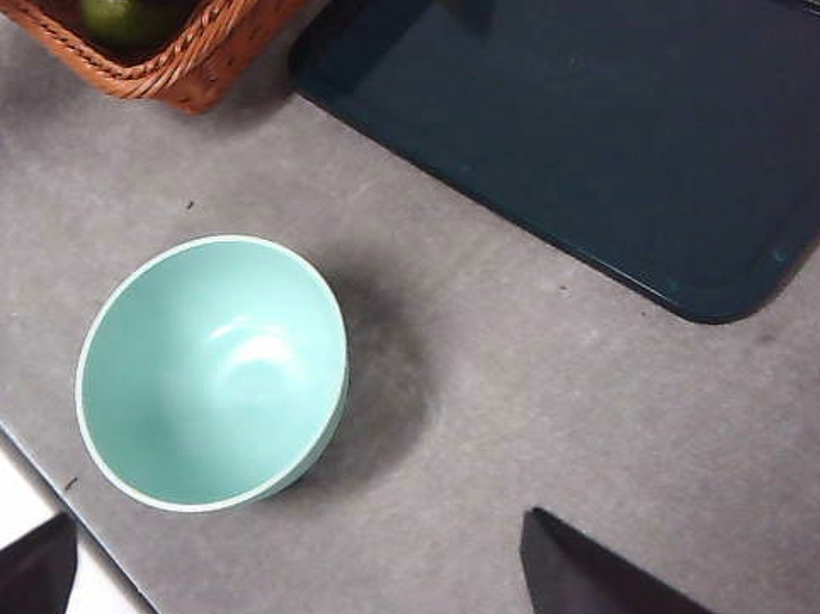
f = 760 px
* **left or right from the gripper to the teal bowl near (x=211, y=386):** Left.
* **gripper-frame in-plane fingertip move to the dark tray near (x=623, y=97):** Right 14.9cm / up 5.3cm.
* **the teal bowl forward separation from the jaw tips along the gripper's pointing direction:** 23.4cm.
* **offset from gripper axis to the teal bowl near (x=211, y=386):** Left 4.3cm / down 7.7cm.
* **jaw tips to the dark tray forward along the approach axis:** 27.0cm.
